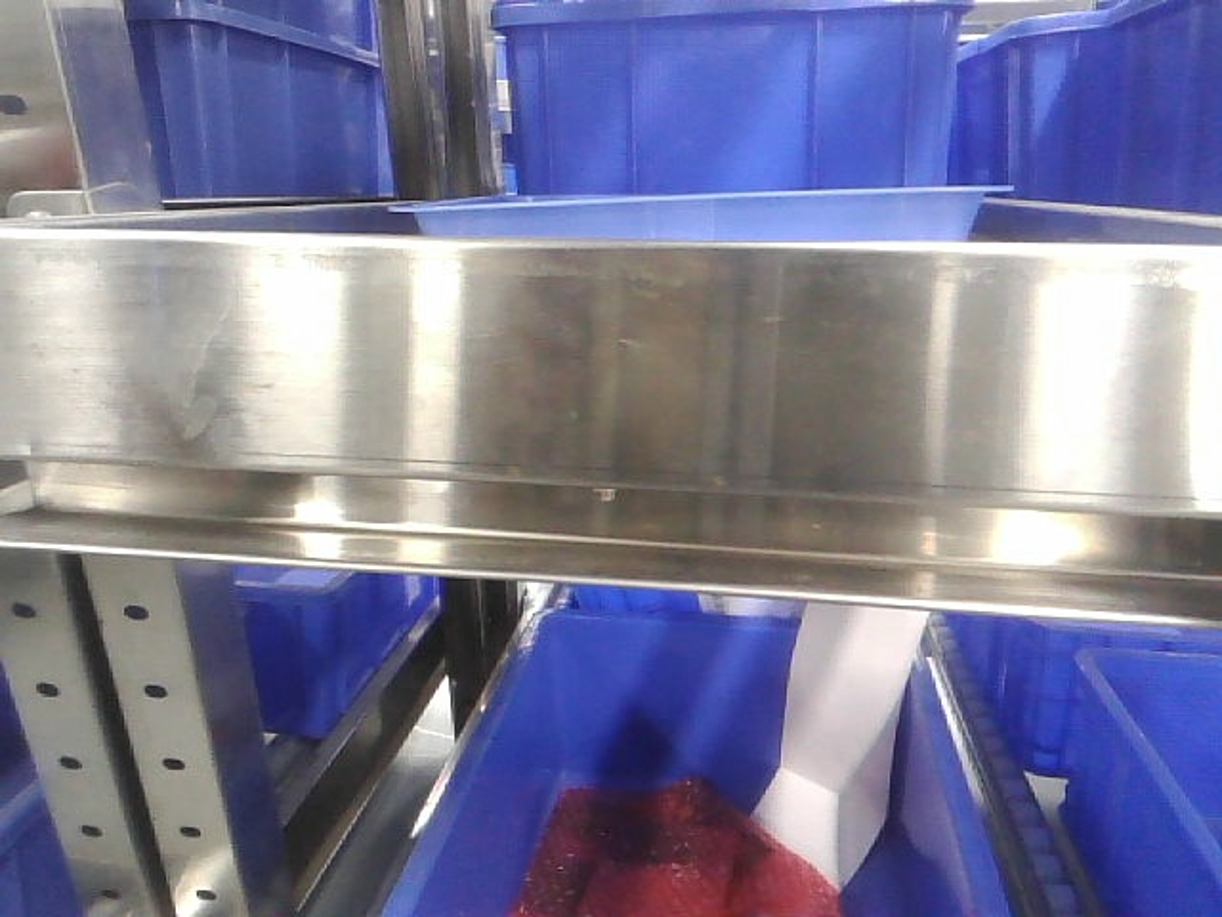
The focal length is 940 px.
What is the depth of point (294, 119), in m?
0.89
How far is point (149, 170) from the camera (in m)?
0.43
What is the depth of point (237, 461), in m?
0.28
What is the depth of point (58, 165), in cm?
39.6
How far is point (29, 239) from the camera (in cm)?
27.4
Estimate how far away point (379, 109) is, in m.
1.04
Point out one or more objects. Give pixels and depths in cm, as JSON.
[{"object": "blue bin", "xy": [598, 98], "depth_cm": 72.8}, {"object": "blue bin", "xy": [1116, 713], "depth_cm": 76.8}]
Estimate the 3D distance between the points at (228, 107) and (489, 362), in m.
0.65
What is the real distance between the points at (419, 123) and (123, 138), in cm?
63.6
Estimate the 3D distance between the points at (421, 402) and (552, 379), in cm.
3.9
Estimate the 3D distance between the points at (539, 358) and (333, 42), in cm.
84.8
